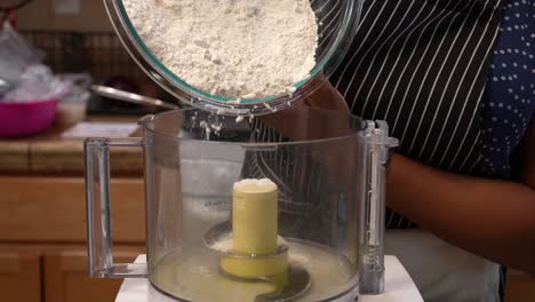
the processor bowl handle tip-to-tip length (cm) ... 11.5
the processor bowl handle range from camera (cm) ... 87.9
